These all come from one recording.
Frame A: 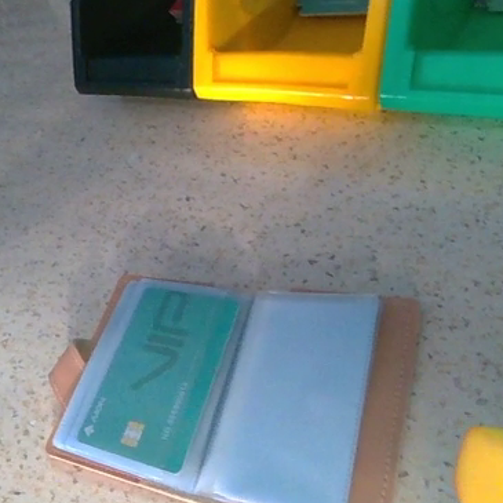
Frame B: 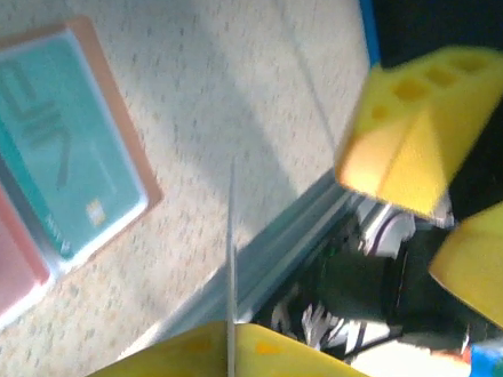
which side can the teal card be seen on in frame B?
Left.
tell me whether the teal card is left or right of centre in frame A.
Left.
